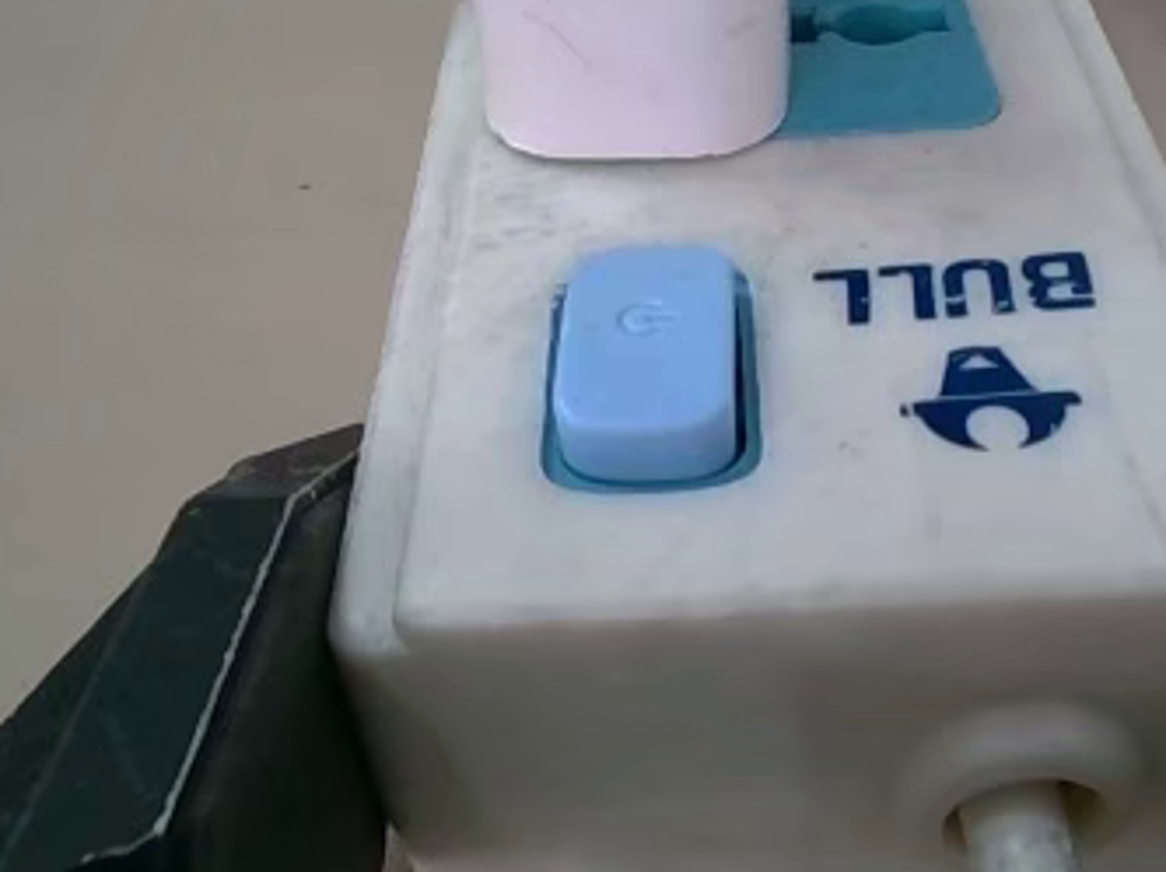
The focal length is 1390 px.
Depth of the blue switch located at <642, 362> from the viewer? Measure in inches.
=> 3.1 inches
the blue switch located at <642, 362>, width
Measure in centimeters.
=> 1.1 centimeters
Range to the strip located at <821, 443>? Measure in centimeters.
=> 7.9 centimeters
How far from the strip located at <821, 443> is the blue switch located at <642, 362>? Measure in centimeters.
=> 1.1 centimeters
